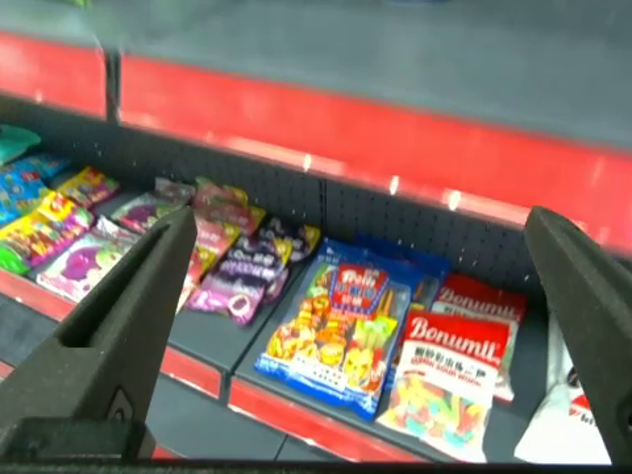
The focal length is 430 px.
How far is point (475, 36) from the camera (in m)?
0.289
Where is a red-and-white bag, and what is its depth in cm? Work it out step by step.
Pixel: (453, 348)
Edges: (431, 444), (454, 318)
Size in the image = √((454 - 431)² + (444 - 318)²) = 128 px
Actual size ≈ 16.1 cm
Distance from the camera = focal length × actual size / size in the image = 430 × 16.1 / 128 = 54.1 cm
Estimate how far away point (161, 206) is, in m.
0.812
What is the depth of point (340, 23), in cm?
30.6
